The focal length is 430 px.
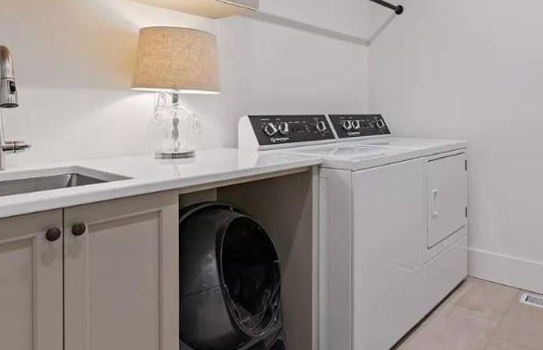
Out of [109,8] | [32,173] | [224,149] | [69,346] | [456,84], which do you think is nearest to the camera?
[69,346]

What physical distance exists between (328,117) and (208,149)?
820 millimetres

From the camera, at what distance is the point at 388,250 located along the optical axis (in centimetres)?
185

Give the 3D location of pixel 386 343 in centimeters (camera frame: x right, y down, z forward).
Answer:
(50, 72, 188)

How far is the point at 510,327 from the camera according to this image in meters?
2.09

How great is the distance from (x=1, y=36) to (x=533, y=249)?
9.22ft

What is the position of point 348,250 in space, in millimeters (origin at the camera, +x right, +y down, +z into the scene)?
(305, 292, 1677)

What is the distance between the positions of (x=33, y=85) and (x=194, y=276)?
0.90 meters

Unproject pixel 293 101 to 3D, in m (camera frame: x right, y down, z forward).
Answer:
(0.14, -0.45, 2.60)

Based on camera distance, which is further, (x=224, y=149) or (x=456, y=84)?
(x=456, y=84)

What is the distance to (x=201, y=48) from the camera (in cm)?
176

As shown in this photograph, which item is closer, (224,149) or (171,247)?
(171,247)

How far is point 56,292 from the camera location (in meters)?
1.09

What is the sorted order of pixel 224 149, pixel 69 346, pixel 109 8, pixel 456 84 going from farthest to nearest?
pixel 456 84
pixel 224 149
pixel 109 8
pixel 69 346

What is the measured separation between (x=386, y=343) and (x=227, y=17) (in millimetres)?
1704

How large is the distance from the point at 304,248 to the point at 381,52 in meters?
1.88

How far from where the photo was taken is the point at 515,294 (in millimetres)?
2457

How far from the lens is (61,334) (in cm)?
111

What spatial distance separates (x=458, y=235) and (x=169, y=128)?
1753mm

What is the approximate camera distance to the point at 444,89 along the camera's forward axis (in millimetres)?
2737

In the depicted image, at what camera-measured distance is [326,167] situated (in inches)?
67.7

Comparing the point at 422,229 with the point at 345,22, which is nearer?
the point at 422,229

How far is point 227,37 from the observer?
2217 mm
